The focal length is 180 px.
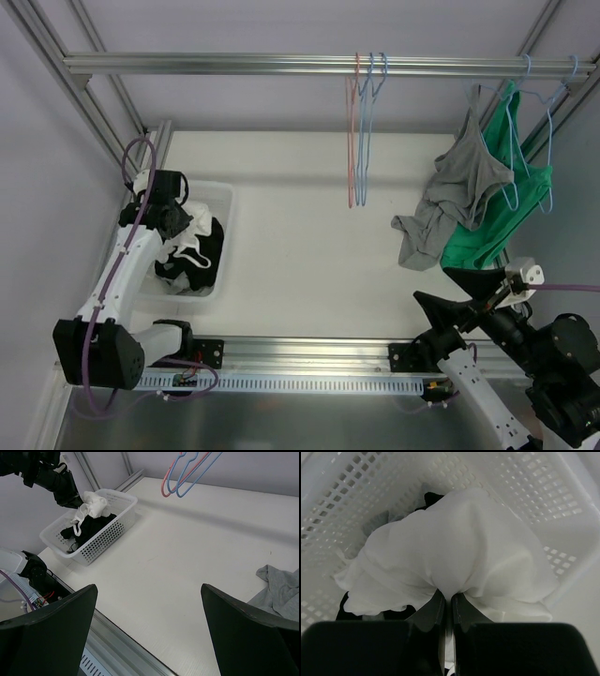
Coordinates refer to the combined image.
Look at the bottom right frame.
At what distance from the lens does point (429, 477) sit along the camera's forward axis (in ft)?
0.839

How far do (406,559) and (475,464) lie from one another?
0.607 ft

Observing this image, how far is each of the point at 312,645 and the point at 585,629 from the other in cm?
45.6

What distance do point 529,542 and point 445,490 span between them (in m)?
0.158

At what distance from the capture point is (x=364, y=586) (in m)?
0.177

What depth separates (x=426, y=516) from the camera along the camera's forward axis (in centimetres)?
15.0

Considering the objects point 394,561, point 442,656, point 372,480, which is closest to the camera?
point 442,656

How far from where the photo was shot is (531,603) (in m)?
0.158

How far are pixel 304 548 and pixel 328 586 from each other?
0.078 m

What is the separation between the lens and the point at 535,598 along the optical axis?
0.157 m

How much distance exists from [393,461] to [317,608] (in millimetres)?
208

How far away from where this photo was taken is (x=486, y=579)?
13.4 cm

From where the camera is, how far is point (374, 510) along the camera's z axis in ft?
0.813

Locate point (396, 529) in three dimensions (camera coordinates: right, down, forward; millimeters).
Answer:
(-48, -32, 160)

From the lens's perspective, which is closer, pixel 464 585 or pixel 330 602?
pixel 464 585

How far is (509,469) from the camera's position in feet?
0.761

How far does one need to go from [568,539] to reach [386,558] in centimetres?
21.9

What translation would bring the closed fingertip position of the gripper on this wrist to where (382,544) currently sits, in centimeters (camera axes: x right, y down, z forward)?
(-6.0, -3.7, 1.5)

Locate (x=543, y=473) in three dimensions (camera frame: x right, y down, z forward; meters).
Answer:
(0.103, -0.104, 0.203)

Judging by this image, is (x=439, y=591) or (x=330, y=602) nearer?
(x=439, y=591)

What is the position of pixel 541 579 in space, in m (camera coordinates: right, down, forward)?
(0.078, 0.011, 0.157)

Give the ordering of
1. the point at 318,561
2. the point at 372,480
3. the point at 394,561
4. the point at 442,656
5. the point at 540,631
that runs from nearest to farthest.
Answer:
the point at 540,631, the point at 442,656, the point at 394,561, the point at 372,480, the point at 318,561

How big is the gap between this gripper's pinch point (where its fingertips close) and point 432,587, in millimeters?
21

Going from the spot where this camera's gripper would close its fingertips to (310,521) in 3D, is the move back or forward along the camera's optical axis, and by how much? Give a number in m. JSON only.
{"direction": "forward", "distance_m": 0.028}

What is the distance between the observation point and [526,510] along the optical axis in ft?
0.881

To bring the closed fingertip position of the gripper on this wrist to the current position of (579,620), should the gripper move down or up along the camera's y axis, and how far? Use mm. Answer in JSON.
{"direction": "down", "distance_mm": 89}

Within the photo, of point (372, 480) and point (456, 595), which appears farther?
point (372, 480)
